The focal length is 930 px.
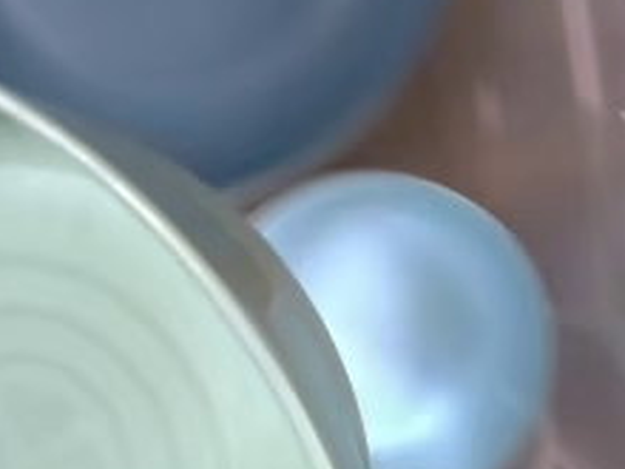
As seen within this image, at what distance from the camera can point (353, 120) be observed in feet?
1.07

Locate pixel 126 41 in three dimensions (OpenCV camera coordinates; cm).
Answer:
(-7.1, -7.4, 35.9)

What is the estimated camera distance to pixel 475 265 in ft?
1.22

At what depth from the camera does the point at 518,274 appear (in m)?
0.37

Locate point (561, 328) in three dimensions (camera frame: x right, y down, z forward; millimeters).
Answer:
(102, 38, 373)

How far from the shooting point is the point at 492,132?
0.37 meters

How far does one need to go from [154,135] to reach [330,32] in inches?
3.10

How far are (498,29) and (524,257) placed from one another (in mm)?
93

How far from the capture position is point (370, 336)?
14.58 inches

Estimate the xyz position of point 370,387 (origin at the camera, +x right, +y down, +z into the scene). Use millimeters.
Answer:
(24, 61, 371)

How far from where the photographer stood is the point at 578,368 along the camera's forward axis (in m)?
0.37

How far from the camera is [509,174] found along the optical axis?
37.0cm

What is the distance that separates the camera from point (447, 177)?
1.211 feet

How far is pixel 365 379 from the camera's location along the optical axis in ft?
1.22

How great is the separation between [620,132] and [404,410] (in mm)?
144
